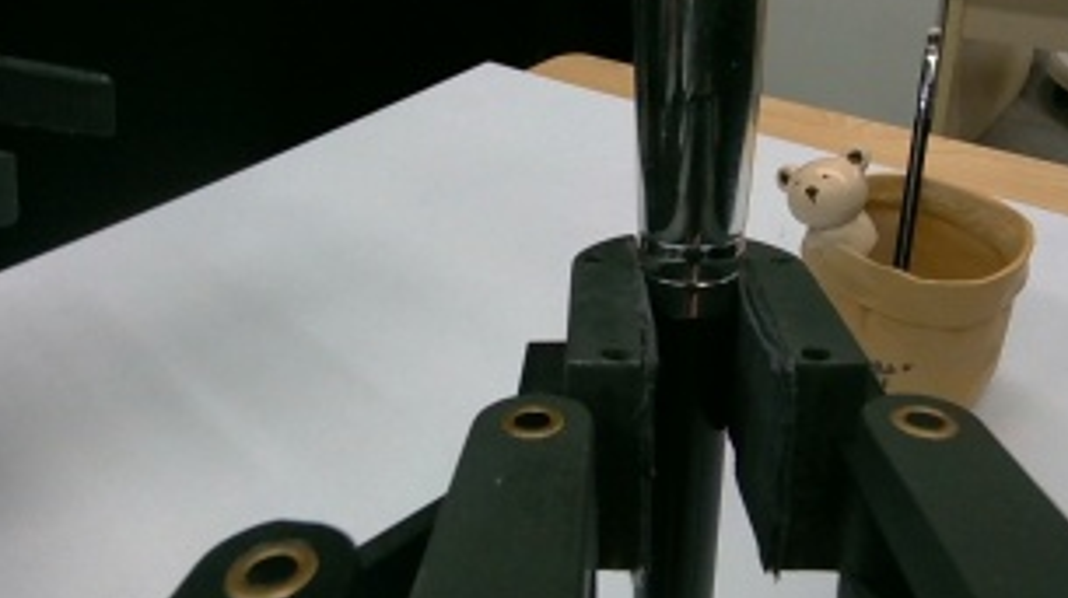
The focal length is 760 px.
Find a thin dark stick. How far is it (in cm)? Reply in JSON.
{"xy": [919, 152], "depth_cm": 29.3}
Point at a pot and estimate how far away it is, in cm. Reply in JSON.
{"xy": [940, 292], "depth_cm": 24.6}
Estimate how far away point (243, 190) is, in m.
0.510
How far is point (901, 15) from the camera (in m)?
1.436
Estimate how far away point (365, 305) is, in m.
0.390
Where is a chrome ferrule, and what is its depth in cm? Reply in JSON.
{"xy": [698, 82], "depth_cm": 8.3}
